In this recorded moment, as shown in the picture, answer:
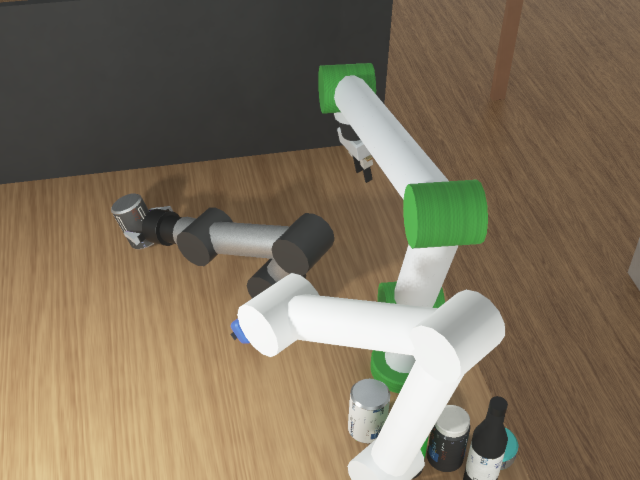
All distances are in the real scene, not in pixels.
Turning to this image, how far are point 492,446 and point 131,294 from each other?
872 millimetres

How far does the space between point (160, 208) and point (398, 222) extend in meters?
0.570

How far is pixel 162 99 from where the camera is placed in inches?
87.62

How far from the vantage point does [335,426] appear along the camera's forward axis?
5.781 ft

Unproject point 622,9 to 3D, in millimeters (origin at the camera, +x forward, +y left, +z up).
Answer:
(4956, -1639, 1249)

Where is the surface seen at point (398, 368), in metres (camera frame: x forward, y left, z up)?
(1.814, -0.156, -0.255)

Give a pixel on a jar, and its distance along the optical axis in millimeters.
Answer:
(449, 439), 1620 millimeters

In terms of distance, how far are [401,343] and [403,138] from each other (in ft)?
1.606

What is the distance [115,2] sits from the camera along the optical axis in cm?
203.4

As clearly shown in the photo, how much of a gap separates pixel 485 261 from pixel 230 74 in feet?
5.132

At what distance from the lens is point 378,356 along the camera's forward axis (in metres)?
1.850

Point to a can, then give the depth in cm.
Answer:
[131,216], 202.4 cm

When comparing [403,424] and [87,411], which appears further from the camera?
[87,411]

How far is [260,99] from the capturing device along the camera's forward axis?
7.505 feet

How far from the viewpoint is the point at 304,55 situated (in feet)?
7.319

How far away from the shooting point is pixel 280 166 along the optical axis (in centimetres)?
236.6

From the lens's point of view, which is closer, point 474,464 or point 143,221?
point 474,464

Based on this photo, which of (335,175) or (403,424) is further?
(335,175)

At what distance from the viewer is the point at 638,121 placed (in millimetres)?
4164
